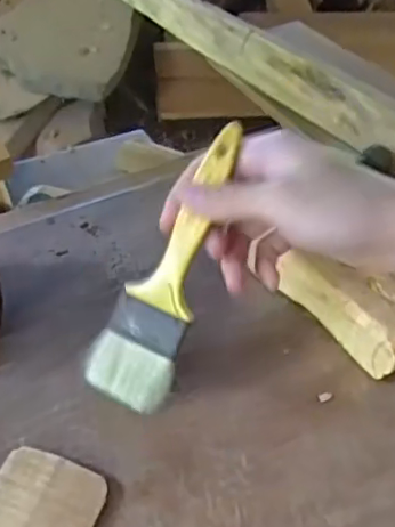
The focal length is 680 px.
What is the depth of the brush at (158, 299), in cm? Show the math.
Opposite edges: (228, 123), (132, 410)
True span parallel to the image plane ≈ 18.3 cm
Span in pixels = √((228 − 132)² + (410 − 123)²) = 303 px
Distance from the camera = focal length × true span / span in pixels = 680 × 18.3 / 303 = 41.1 cm
